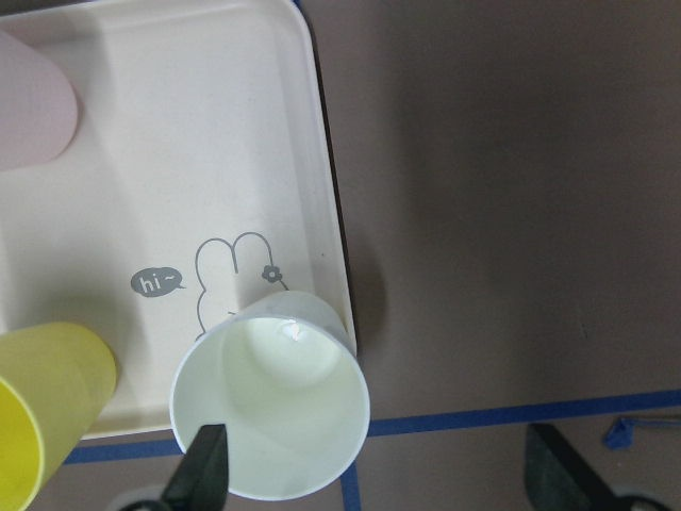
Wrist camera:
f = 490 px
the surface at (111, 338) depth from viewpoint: 26 cm
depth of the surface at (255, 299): 26 cm
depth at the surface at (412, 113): 24 cm
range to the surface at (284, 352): 26 cm
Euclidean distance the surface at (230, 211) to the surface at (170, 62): 8 cm
